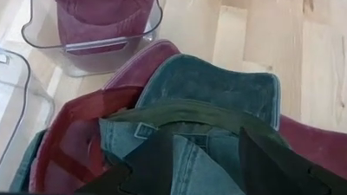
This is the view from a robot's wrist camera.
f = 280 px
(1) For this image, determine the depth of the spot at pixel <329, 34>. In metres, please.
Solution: 0.472m.
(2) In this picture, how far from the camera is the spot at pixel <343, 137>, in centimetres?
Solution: 38.2cm.
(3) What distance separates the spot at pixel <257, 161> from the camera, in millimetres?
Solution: 84mm.
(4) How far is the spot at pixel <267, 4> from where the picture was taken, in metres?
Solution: 0.489m.
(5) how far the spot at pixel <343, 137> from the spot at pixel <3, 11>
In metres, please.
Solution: 0.559m.
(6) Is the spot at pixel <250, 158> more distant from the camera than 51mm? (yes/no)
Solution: Yes.
